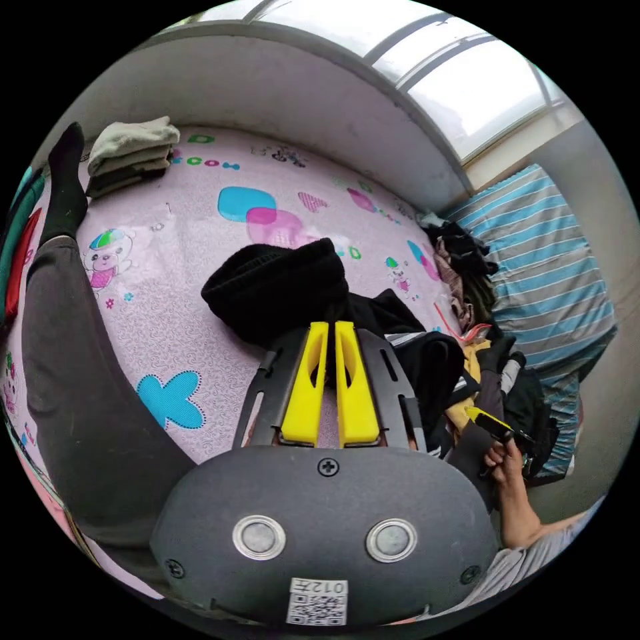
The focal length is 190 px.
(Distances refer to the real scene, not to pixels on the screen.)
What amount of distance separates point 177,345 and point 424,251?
3.975 ft

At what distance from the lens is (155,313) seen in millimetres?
232

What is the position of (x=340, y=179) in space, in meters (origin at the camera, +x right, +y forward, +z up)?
(0.088, 0.776, 0.741)

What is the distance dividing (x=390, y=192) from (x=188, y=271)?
142.5cm

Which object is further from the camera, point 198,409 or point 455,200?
point 455,200

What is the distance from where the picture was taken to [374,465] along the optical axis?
1.86 inches

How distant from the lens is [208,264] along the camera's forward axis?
12.44 inches

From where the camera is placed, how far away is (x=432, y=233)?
1.131m

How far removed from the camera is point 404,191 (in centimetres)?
113.1

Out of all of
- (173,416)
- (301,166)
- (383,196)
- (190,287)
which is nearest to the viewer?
(173,416)

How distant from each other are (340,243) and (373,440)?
594 millimetres

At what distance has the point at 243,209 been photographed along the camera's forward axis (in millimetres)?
415

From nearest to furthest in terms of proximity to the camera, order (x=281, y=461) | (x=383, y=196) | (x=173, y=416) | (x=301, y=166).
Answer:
(x=281, y=461) < (x=173, y=416) < (x=301, y=166) < (x=383, y=196)

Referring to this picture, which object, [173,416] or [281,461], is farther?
[173,416]

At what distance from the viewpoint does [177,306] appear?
258 mm

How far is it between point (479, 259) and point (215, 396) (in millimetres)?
1262

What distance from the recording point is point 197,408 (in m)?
0.224

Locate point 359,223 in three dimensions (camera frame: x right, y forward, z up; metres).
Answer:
(0.146, 0.686, 0.415)

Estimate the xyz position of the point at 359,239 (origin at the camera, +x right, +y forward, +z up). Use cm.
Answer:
(13.4, 64.0, 31.6)

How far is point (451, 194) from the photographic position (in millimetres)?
1138

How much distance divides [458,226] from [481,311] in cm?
56.8

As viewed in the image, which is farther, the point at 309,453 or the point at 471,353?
the point at 471,353

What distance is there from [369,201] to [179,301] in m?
0.975
